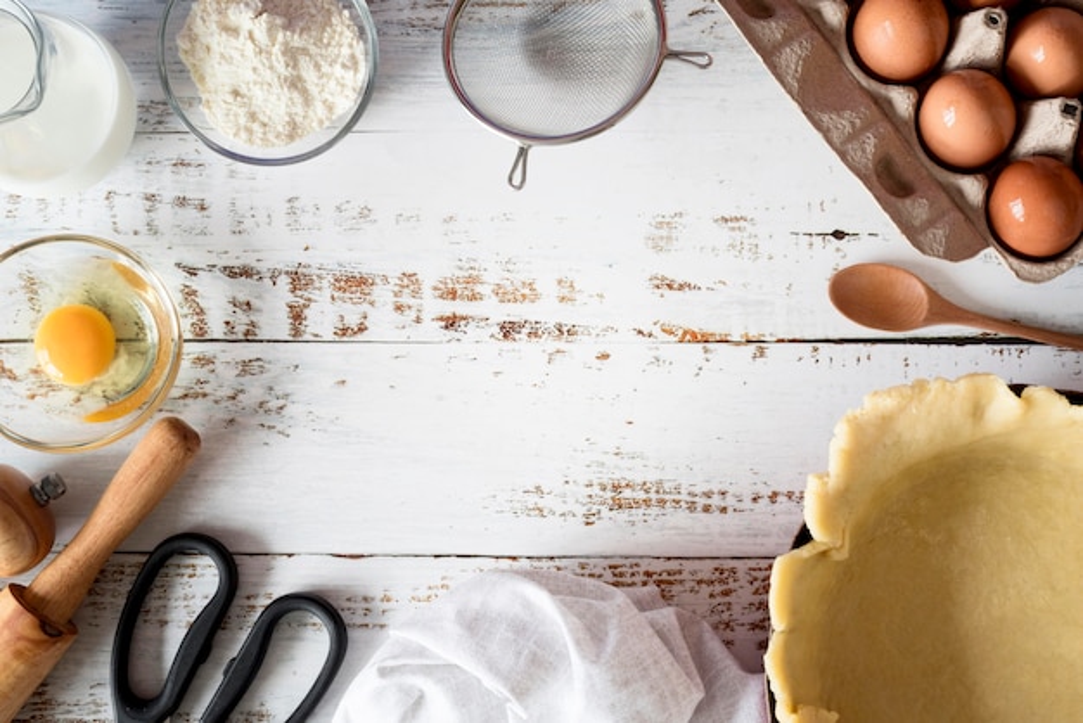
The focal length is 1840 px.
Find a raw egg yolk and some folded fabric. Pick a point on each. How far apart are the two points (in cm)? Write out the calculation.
Raw egg yolk: at (75, 345), depth ~ 88.3 cm
Folded fabric: at (552, 658), depth ~ 85.9 cm
Gap in the image plane ~ 27.1 cm
Depth gap = 88.3 - 85.9 = 2.4 cm
Straight-line distance = sqrt(gap in the image plane**2 + depth gap**2) = sqrt(27.1**2 + 2.4**2) = 27.2 cm
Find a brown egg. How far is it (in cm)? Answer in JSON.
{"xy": [966, 118], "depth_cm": 80.4}
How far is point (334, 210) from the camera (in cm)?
90.4
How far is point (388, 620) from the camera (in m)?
0.901
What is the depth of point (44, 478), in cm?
89.4
